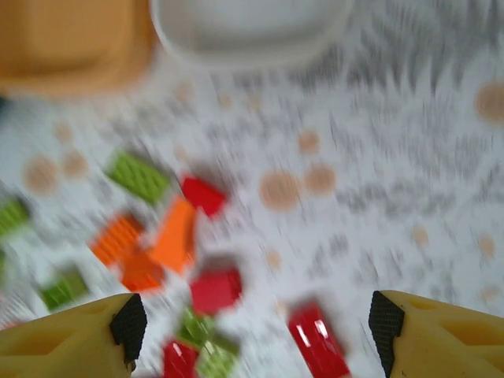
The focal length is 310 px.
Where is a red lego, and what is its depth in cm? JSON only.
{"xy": [319, 348], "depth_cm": 27.4}
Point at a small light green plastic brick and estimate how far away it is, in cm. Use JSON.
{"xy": [138, 177], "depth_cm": 30.9}
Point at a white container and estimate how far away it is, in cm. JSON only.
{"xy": [214, 35], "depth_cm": 30.7}
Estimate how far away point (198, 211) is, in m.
0.306
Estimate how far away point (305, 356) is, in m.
0.275
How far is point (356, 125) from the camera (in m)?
0.294
